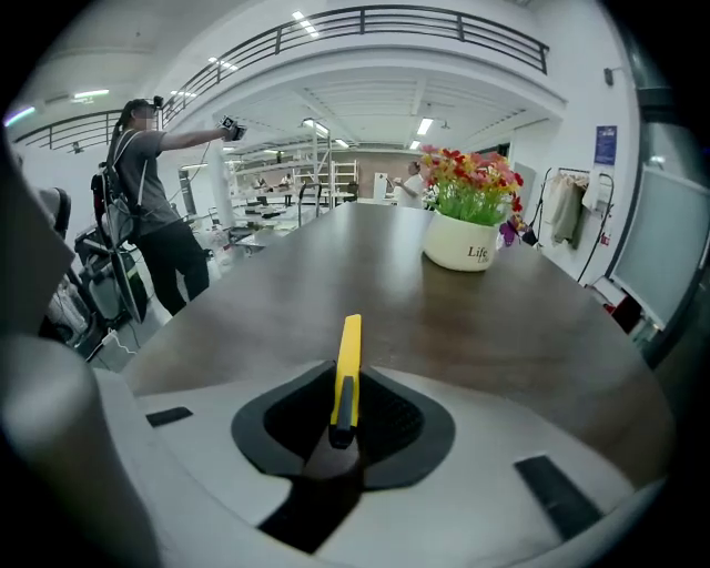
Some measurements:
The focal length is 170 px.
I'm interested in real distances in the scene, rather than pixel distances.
Operator: The point at <455, 310> is how far from the point at <498, 193>?
Robot: About 7.4 inches, straight-line.
Operator: Is a flower pot visible?
Robot: yes
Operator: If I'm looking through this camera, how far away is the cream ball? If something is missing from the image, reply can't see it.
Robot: can't see it
Operator: Find the utility knife and give the pixel. If something is missing from the image, reply can't see it.
Robot: <348, 344>
